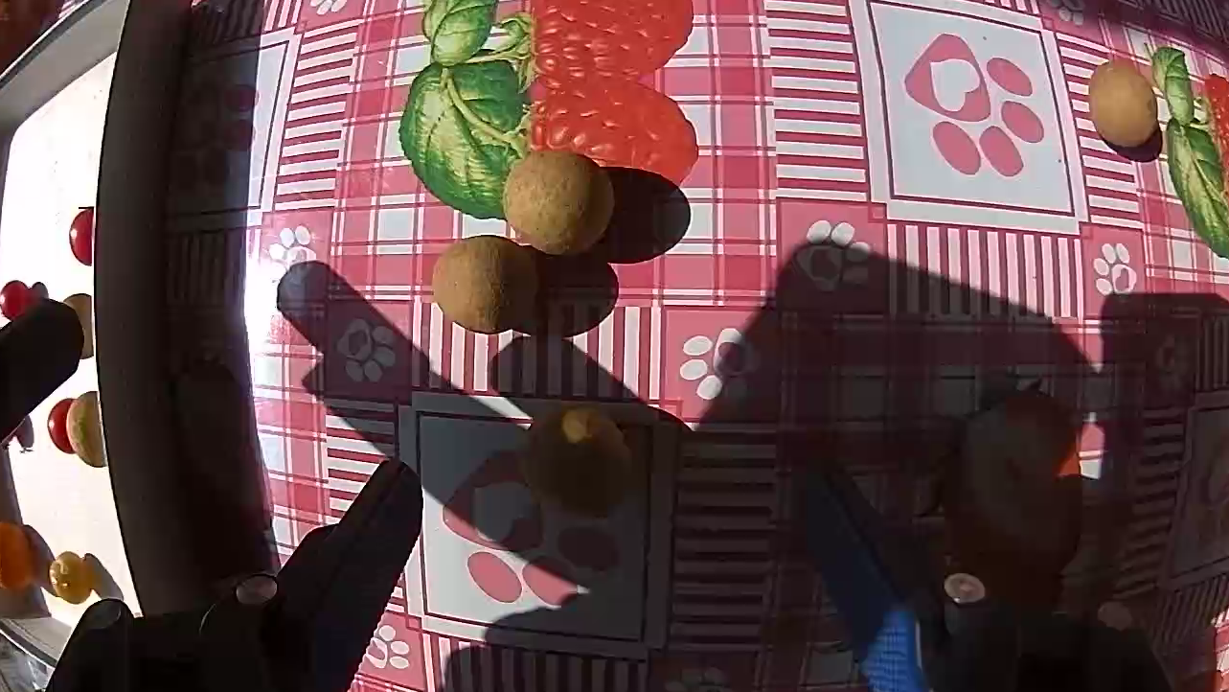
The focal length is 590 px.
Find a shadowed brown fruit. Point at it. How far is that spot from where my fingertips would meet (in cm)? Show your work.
Where the fingertips would meet: pixel (612, 478), depth ~ 12.9 cm
Shadowed brown fruit: pixel (481, 277), depth ~ 13.2 cm
Ahead = object depth - fingertip depth = 13.2 - 12.9 = 0.3 cm
Right of the fingertips ~ -3.0 cm
Down from the fingertips ~ -4.5 cm
Distance = sqrt(ahead**2 + right**2 + down**2) = sqrt(0.3**2 + (-3.0)**2 + (-4.5)**2) = 5.4 cm
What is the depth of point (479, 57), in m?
0.16
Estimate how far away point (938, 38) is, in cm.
13.9
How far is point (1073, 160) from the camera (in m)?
0.13
